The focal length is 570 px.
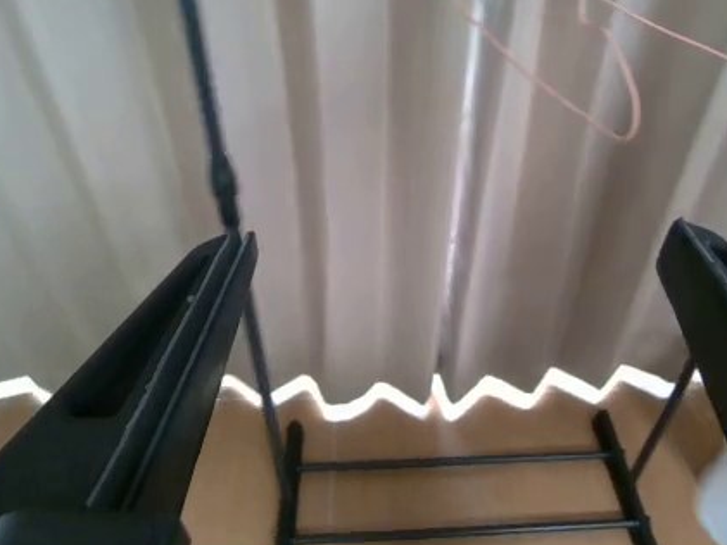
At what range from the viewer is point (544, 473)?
1.277 meters

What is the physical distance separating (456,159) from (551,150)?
0.172 m

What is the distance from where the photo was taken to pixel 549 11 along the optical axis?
2.715 feet

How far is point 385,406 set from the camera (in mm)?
1443

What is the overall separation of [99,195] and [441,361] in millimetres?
793

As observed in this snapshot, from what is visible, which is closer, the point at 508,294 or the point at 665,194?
the point at 665,194

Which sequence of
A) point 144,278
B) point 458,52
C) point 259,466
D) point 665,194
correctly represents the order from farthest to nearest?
point 259,466 → point 144,278 → point 665,194 → point 458,52

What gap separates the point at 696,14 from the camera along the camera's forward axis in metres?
0.809

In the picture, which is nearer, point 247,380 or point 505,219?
point 505,219

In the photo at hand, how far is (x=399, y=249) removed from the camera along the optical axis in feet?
3.732

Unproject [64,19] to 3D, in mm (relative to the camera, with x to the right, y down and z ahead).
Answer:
(-424, -362, 842)

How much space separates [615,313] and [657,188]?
1.100 feet

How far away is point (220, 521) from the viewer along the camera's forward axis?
48.89 inches

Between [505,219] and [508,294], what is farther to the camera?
[508,294]

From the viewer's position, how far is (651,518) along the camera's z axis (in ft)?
3.870

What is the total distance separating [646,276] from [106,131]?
1051 mm

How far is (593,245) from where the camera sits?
3.786 feet

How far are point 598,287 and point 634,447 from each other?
0.429 m

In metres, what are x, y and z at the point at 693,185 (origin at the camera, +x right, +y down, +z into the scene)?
(0.600, -0.159, 0.971)

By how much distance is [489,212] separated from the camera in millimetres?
1042

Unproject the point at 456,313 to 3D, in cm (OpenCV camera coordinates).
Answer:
(20.3, 8.6, 120.2)

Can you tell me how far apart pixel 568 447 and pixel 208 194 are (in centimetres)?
99.9

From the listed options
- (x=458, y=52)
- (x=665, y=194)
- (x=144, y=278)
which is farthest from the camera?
(x=144, y=278)
